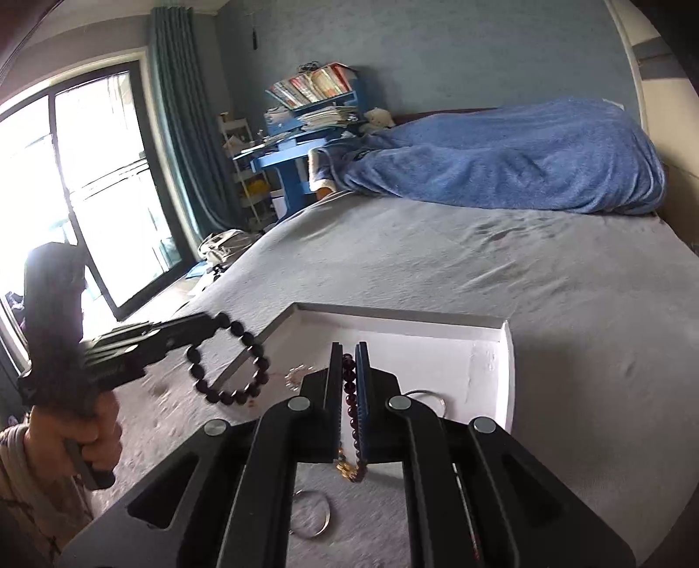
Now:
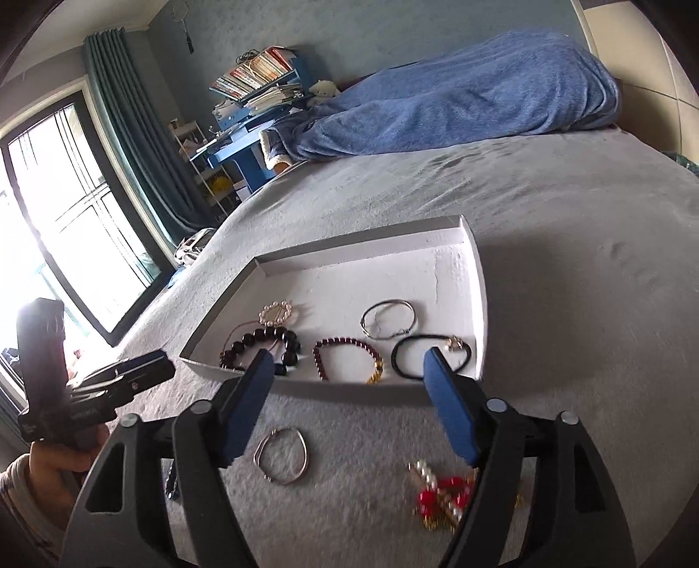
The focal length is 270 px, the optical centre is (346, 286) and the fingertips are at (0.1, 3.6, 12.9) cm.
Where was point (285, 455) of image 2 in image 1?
[307, 514]
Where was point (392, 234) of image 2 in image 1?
[437, 320]
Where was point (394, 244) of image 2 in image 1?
[436, 330]
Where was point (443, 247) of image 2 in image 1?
[480, 343]
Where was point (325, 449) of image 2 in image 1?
[346, 515]
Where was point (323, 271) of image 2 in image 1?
[361, 336]
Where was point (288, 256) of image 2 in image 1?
[329, 312]
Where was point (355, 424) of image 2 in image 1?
[376, 499]
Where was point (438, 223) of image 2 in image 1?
[482, 321]
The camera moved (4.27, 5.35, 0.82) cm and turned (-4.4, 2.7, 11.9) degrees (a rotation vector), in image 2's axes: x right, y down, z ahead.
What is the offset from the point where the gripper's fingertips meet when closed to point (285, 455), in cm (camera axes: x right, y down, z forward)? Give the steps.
In image 1: (307, 514)
Lens distortion: too large to triangulate
Depth by eye ≈ 16.5 cm
Right of the camera ≈ -4.4 cm
Down from the camera ≈ 12.4 cm
From the fingertips = (right, down, depth) - fingertips = (-4.4, 12.4, 16.5) - (0.1, 3.6, 12.9) = (-4.5, 8.8, 3.6) cm
Is that point where the fingertips would close? no
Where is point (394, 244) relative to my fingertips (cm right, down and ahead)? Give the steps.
In image 1: (436, 330)
Lens distortion: small
Without the rotation = (436, 330) rotated by (4.4, -2.7, -11.9) degrees = (426, 291)
Shift in y = 291 - 244 = 47 px
Pixels from centre = 291 - 286 = 5 px
Depth = (focal length × move down - pixels from centre × move ahead) / shift = (270 × 5.35 - 5 × 0.82) / 47 = (1444.5 - 4.1) / 47 = 1440.4 / 47 = 30.6 cm
Right of the camera ≈ 5.6 cm
Down from the camera ≈ -4.8 cm
From the fingertips = (right, down, depth) - fingertips = (5.6, -4.8, 30.6) - (0.1, 3.6, 12.9) = (5.5, -8.4, 17.7) cm
Is that point where the fingertips would close? no
